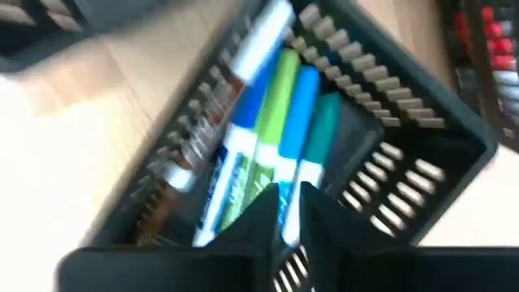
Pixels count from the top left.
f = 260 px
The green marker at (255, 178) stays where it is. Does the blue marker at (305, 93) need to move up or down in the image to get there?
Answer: down
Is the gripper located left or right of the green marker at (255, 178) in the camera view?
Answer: right
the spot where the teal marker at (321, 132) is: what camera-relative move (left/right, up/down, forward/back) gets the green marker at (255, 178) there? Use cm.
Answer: right by 3.3 cm, up by 2.2 cm, forward by 0.3 cm
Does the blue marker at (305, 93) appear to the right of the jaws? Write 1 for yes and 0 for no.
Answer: 1
